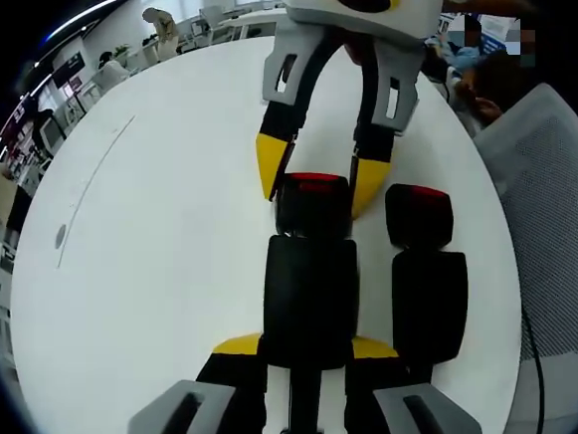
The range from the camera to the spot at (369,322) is 121 mm.
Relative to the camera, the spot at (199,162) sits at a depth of 196 mm.
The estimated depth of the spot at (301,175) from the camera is 149 mm.
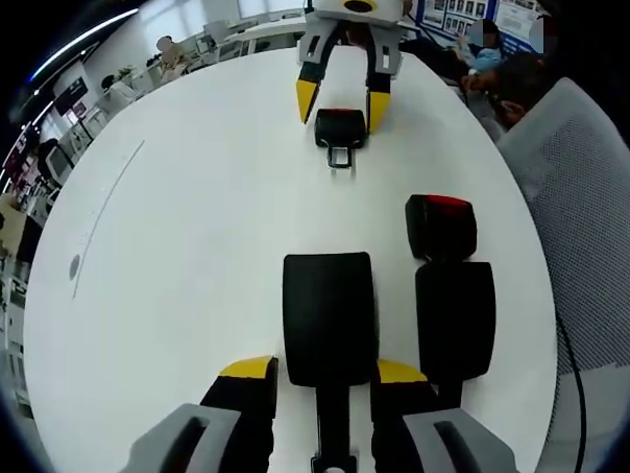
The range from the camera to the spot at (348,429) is 95 mm.
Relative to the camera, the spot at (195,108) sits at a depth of 295 mm.
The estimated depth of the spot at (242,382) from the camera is 74 mm.
